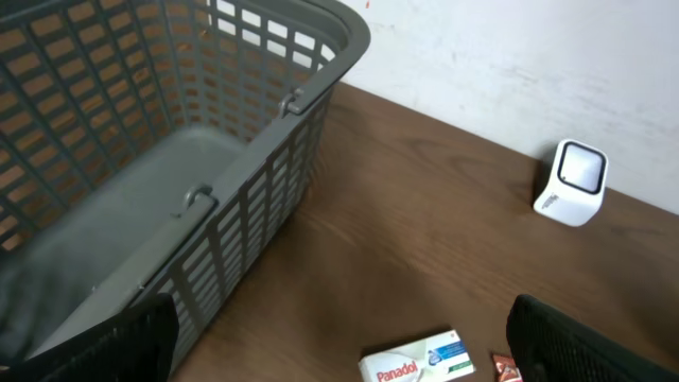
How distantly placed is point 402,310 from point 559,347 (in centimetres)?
40.1

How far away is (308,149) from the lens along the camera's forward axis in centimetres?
37.1

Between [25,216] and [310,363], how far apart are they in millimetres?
359

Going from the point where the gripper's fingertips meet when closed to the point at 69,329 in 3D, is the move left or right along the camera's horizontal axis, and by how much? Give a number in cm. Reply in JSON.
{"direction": "left", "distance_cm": 11.1}

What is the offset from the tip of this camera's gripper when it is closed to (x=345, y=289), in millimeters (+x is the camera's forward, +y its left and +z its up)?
(365, -5, -97)

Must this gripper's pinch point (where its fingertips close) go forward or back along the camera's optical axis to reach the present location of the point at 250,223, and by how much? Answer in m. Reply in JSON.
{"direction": "forward", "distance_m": 0.215}

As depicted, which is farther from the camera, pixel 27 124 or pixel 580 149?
pixel 580 149

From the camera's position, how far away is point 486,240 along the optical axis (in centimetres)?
54.2

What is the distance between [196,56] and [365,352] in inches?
17.30

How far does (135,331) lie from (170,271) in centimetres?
14.8

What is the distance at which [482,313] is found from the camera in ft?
1.534

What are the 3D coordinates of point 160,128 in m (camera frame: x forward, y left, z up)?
(0.510, 0.271, 0.093)

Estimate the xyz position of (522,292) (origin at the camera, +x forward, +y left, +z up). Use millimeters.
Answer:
(497, -261, -147)

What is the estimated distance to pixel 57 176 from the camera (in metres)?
0.394

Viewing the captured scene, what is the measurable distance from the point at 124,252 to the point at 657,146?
825 millimetres

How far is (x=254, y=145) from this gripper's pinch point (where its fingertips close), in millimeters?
154

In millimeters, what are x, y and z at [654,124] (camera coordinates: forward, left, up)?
(554, -506, 108)

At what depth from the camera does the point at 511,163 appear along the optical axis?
659 mm

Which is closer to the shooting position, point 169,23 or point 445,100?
point 169,23

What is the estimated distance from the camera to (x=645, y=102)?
537 millimetres

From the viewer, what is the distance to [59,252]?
15.80 inches

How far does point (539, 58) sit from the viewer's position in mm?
553

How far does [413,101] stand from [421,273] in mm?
365

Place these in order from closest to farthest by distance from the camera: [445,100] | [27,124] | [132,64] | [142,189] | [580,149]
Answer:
[27,124] < [132,64] < [142,189] < [580,149] < [445,100]

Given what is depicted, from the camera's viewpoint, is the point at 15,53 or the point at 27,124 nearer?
the point at 15,53

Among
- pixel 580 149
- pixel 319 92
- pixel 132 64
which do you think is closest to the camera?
pixel 319 92

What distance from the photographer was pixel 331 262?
18.88 inches
